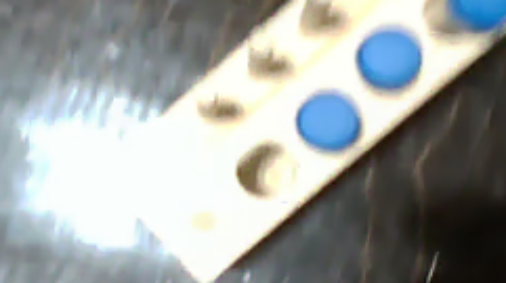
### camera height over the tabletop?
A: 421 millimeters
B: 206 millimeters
A

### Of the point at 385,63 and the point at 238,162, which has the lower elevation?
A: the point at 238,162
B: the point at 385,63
A

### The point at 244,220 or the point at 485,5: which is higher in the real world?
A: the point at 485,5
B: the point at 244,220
A

